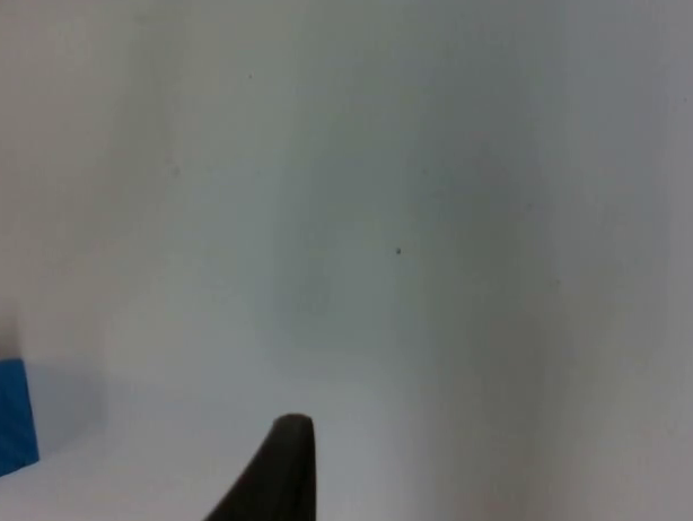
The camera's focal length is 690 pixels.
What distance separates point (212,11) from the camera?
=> about 345 millimeters
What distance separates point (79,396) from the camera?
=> about 329 millimeters
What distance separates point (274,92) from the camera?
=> about 339 millimeters
